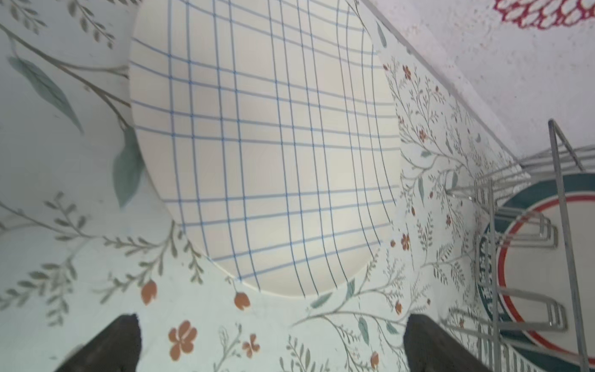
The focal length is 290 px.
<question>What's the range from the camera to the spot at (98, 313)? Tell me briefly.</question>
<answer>128 millimeters or so.</answer>
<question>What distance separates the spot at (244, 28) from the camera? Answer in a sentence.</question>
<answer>Its depth is about 189 millimeters.</answer>
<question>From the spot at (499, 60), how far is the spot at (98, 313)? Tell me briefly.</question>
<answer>roughly 547 millimeters</answer>
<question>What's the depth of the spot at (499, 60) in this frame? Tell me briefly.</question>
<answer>About 436 millimeters from the camera.</answer>
